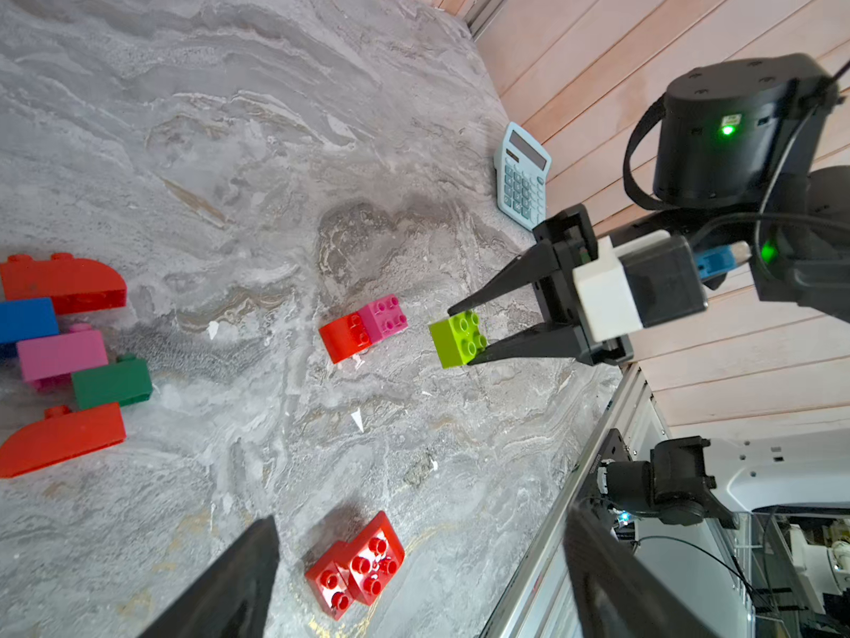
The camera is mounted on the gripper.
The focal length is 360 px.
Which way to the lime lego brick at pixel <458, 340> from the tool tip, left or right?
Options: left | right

right

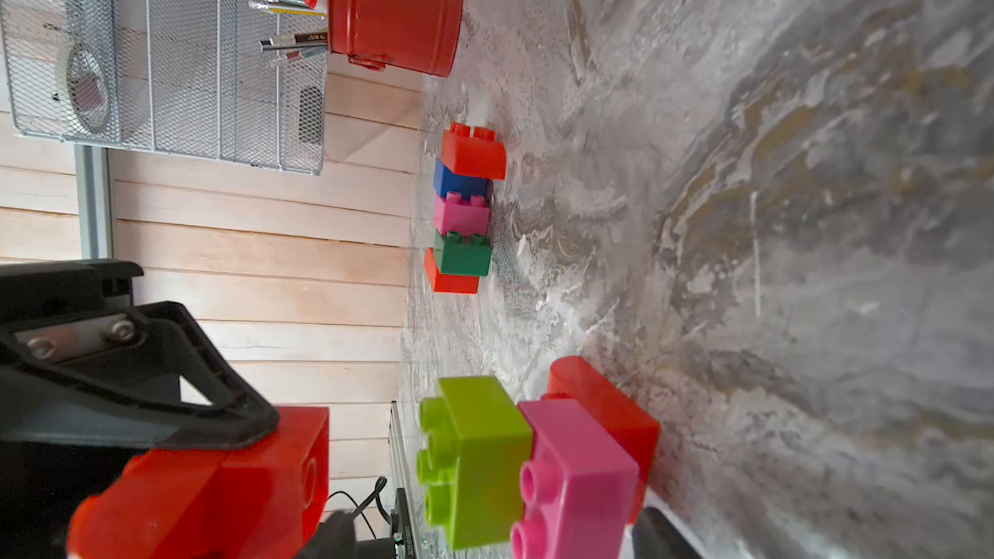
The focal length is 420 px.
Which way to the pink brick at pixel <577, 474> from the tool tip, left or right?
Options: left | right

right

